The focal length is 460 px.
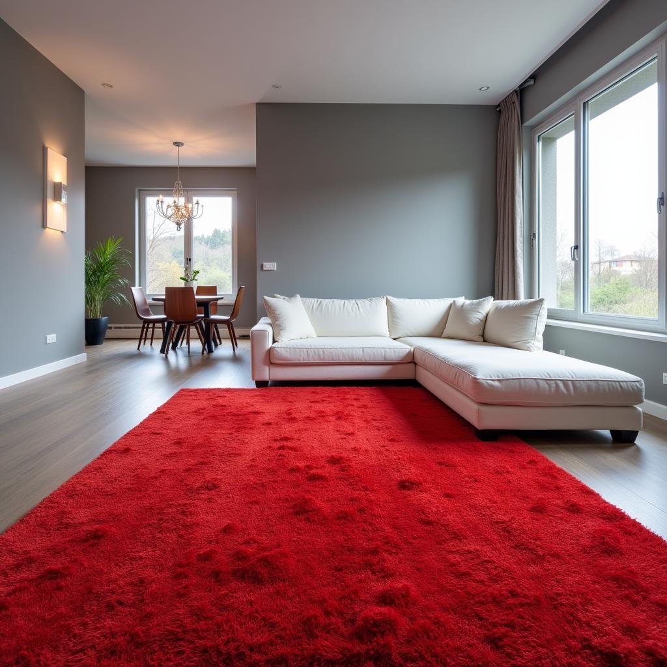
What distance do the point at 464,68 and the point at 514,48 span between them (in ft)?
1.62

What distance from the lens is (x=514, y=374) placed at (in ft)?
8.23

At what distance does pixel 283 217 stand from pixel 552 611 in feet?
15.6

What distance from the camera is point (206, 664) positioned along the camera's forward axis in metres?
0.97

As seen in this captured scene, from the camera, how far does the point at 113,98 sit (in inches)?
209

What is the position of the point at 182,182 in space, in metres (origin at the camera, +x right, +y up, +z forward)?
(-2.72, 2.72, 8.27)

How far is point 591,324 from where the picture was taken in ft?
12.9

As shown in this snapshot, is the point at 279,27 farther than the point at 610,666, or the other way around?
the point at 279,27

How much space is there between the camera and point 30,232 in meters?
4.29

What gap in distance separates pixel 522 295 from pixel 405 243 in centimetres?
141

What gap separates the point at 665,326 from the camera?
3.07 m

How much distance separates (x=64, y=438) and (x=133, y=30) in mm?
3382

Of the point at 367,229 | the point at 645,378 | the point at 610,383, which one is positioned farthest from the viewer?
the point at 367,229

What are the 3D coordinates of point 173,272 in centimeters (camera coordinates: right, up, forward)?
(-291, 111, 839)

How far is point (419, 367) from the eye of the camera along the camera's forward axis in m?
3.79

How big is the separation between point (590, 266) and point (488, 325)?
1.02 meters

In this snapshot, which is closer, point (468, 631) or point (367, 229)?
point (468, 631)

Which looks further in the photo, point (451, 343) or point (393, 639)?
point (451, 343)

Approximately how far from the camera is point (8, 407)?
323cm

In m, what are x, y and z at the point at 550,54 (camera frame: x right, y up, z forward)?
(1.99, 2.56, 4.23)

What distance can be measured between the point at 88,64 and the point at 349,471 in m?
4.74

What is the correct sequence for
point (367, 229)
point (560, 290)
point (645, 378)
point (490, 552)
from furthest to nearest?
point (367, 229), point (560, 290), point (645, 378), point (490, 552)

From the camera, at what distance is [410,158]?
533 centimetres
